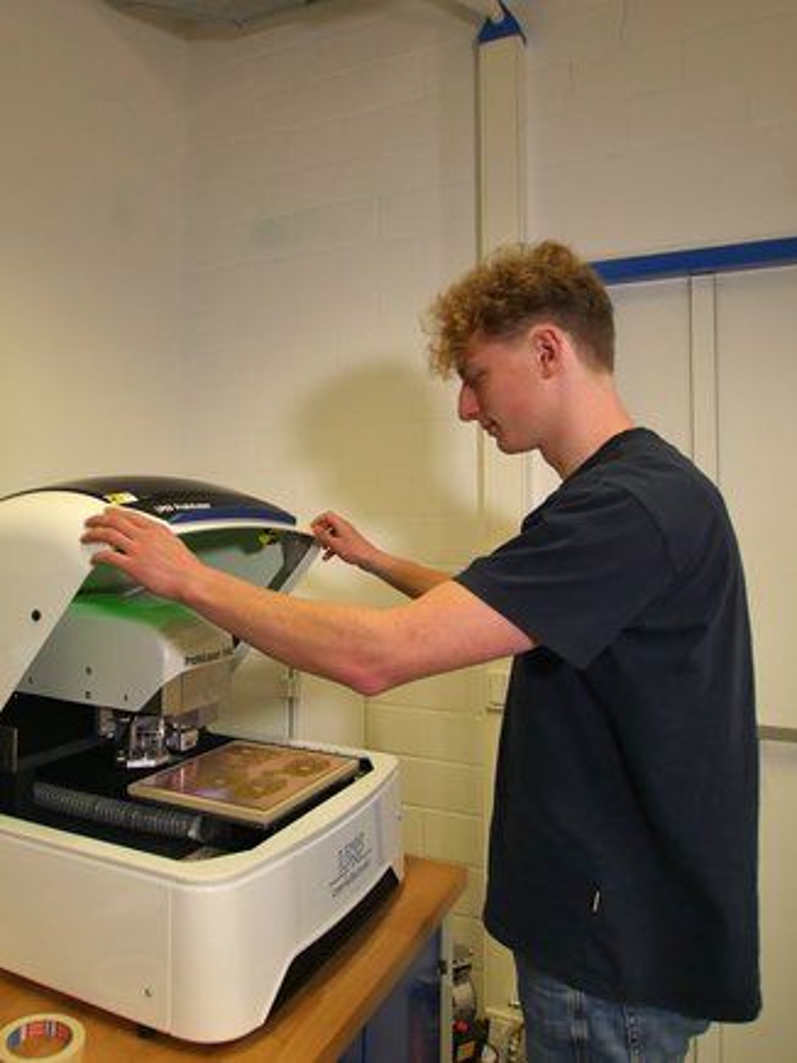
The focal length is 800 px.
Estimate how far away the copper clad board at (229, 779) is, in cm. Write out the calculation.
Opposite edges: (127, 791), (360, 765)
True span ≈ 34.0 cm
Span in the image = √((360 - 127)² + (791 - 765)²) = 234 px
Distance from the camera = focal length × true span / span in the image = 800 × 34.0 / 234 = 116.2 cm
